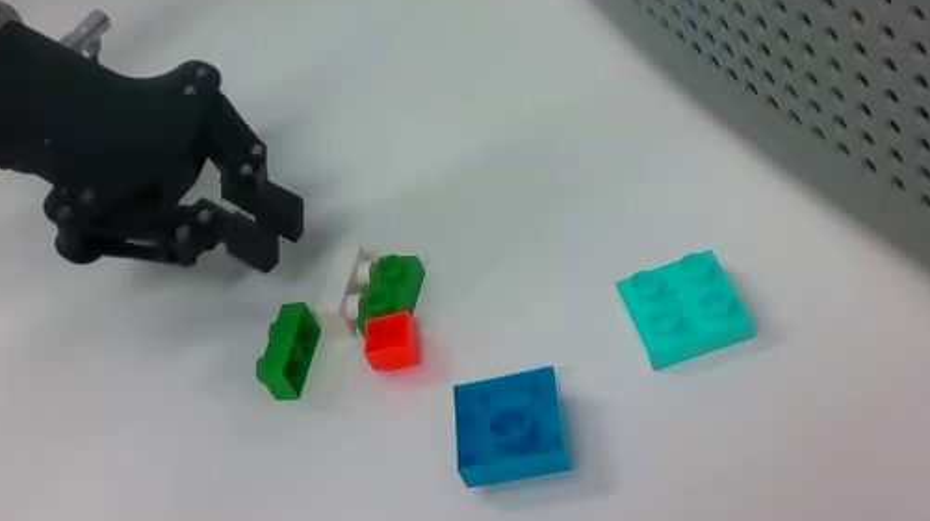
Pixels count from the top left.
(1) Camera distance of the red block @ x=392, y=342?
Solution: 37.7 centimeters.
(2) Hey, how wide's the teal block @ x=685, y=308?
Solution: 3.2 centimeters.
(3) would the red block @ x=392, y=342 be more than 0.8 centimeters across
Solution: Yes.
(4) What's the camera depth reading for the teal block @ x=685, y=308?
Solution: 34.6 centimeters.
